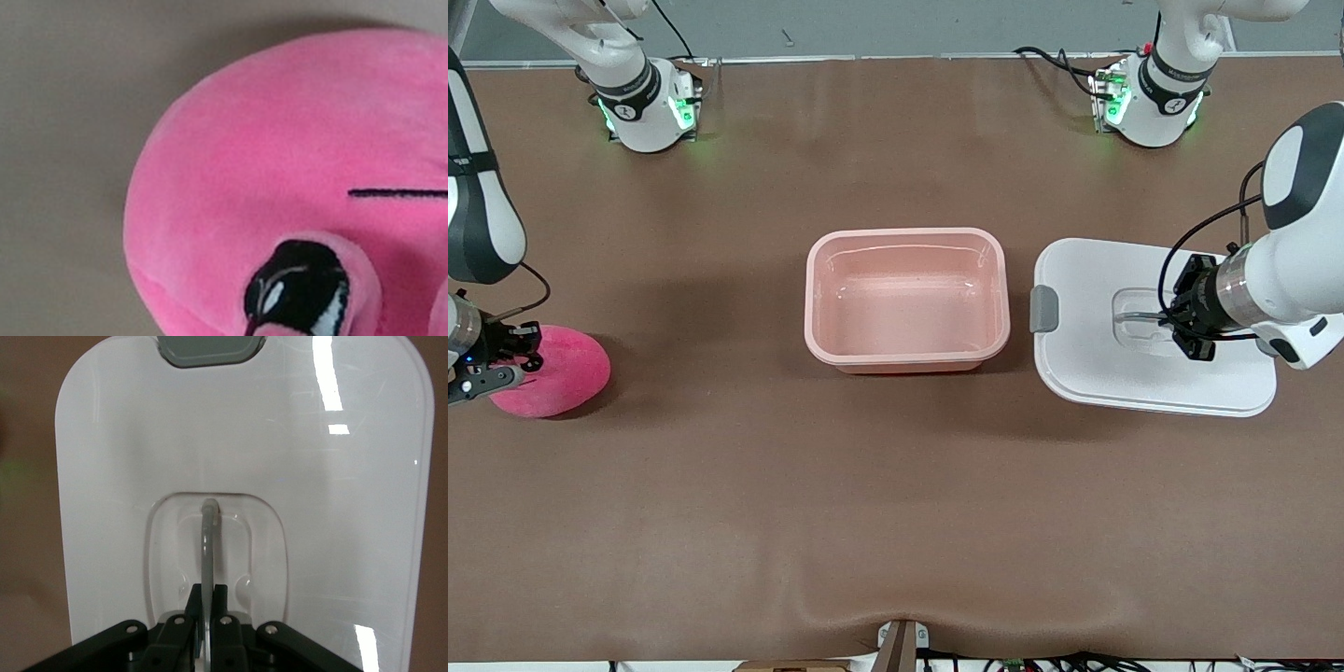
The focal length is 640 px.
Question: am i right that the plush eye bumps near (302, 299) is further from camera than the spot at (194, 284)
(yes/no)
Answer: No.

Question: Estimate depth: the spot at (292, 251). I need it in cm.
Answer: It's about 15.9 centimetres away.

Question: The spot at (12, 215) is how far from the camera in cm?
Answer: Around 33.9 centimetres.

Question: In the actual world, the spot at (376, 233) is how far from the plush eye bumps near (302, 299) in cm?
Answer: 3.5 centimetres or so.

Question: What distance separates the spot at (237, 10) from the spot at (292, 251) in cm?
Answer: That's roughly 15.5 centimetres.

